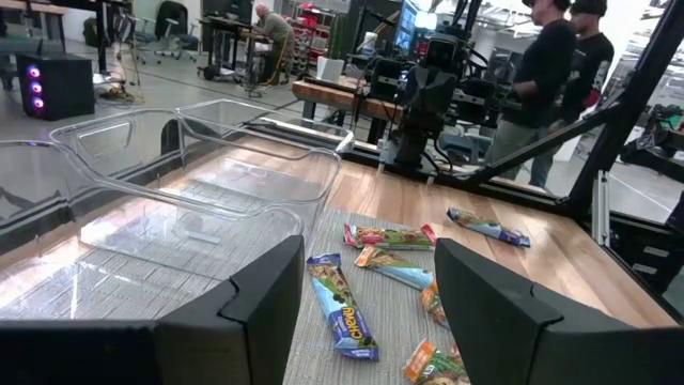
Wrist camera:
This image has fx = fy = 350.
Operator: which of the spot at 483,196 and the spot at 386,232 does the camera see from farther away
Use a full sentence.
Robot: Checking the spot at 483,196 against the spot at 386,232, the farther from the camera turns out to be the spot at 483,196.
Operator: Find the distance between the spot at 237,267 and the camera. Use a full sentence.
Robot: From where the picture was taken, the spot at 237,267 is about 13.3 in away.
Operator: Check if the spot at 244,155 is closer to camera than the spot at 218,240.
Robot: no
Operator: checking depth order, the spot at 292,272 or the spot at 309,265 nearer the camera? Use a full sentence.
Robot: Of the spot at 292,272 and the spot at 309,265, nearest the camera position is the spot at 292,272.
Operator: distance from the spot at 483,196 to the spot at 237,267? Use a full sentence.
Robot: A straight line from the spot at 483,196 to the spot at 237,267 would be 21.6 in long.
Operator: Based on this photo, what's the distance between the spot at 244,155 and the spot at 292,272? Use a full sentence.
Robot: From the spot at 244,155 to the spot at 292,272 it is 22.7 in.
